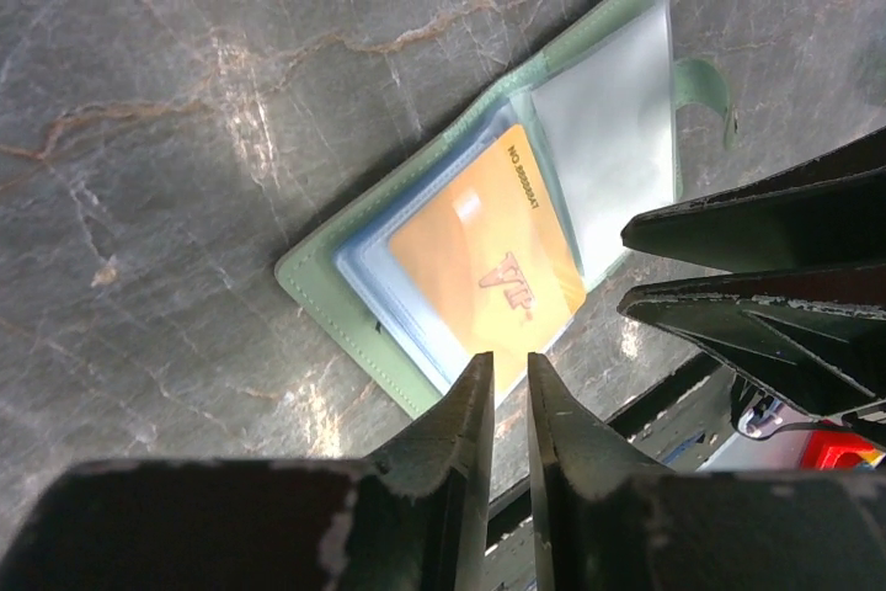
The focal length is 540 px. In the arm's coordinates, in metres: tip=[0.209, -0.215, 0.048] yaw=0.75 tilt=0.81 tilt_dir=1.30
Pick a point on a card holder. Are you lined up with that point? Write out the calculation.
Card holder: at (318, 280)
Going straight down, the gripper lands at: (446, 322)
Gap right in the image ≈ -0.036 m
Gap up in the image ≈ 0.024 m
Image right, in the arm's axes = (cos(yaw), sin(yaw)) = (cos(0.75), sin(0.75)) = (0.732, 0.682)
Image up, in the arm's axes = (-sin(yaw), cos(yaw)) = (-0.682, 0.732)
Move = gap right × image right + gap up × image up = -0.036 × (0.732, 0.682) + 0.024 × (-0.682, 0.732) = (-0.043, -0.007) m
New position = tip + move = (0.209, -0.215) + (-0.043, -0.007) = (0.166, -0.222) m
Distance to move = √((-0.043)² + (-0.007)²) = 0.044 m
Lined up (within 0.02 m)? 0.044 ≥ 0.02, so no
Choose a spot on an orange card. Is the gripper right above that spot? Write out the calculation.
Orange card: at (480, 249)
Going straight down, the gripper lands at: (446, 322)
Gap right in the image ≈ 0.012 m
Gap up in the image ≈ 0.022 m
Image right, in the arm's axes = (cos(yaw), sin(yaw)) = (cos(0.75), sin(0.75)) = (0.732, 0.682)
Image up, in the arm's axes = (-sin(yaw), cos(yaw)) = (-0.682, 0.732)
Move = gap right × image right + gap up × image up = 0.012 × (0.732, 0.682) + 0.022 × (-0.682, 0.732) = (-0.006, 0.024) m
New position = tip + move = (0.209, -0.215) + (-0.006, 0.024) = (0.203, -0.191) m
Distance to move = √((-0.006)² + 0.024²) = 0.025 m
Lined up (within 0.02 m)? 0.025 ≥ 0.02, so no
